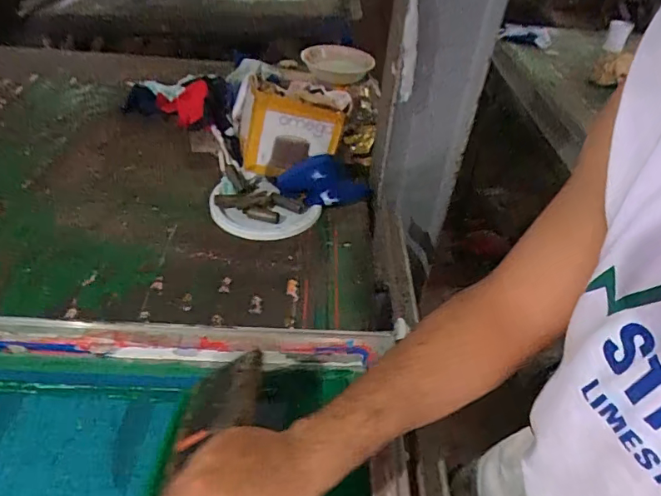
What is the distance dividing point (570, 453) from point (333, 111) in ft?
2.115

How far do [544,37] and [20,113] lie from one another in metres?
1.725

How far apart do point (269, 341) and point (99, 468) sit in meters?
0.226

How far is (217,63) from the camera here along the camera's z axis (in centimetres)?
120.6

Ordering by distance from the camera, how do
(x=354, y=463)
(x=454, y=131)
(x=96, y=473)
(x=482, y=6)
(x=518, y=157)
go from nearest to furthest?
(x=354, y=463), (x=96, y=473), (x=482, y=6), (x=454, y=131), (x=518, y=157)

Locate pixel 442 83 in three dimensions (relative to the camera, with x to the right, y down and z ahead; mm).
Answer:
(184, -270, 771)

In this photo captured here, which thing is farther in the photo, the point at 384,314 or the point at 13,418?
the point at 384,314

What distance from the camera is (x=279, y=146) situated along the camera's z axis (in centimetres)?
81.5

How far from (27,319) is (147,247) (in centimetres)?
18.9

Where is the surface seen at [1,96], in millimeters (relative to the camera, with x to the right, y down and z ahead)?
(-794, -364, 1133)

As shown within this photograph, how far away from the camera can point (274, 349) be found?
1.956ft

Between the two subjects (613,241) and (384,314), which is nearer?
(613,241)

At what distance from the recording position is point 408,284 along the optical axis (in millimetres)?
759

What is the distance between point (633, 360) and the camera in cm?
26.1

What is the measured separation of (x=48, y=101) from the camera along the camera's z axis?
118.7 cm

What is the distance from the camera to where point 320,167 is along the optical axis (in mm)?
844

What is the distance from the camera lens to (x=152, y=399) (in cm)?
55.8

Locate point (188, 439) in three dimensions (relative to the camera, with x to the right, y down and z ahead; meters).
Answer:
(-0.145, 0.196, 0.480)

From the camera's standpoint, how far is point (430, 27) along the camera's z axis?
0.678 m

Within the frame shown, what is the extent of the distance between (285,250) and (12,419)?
412 mm

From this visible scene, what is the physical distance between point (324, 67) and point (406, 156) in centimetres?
50.2

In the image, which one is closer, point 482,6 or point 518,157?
point 482,6

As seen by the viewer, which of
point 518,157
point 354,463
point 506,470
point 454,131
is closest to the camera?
point 354,463
